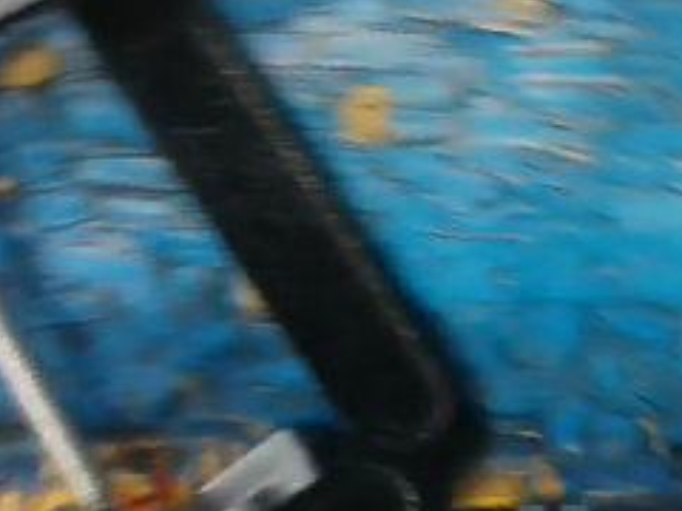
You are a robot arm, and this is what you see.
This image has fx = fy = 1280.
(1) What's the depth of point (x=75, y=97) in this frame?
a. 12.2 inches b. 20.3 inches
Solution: b
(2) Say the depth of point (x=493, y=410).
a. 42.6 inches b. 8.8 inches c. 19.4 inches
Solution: c
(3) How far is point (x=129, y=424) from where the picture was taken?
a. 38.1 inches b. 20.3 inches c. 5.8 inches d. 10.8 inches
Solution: b
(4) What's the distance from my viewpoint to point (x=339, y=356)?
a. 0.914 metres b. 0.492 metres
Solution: b
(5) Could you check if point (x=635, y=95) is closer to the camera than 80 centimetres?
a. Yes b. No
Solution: a
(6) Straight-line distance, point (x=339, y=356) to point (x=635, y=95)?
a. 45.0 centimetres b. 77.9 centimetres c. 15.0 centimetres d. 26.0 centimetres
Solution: c
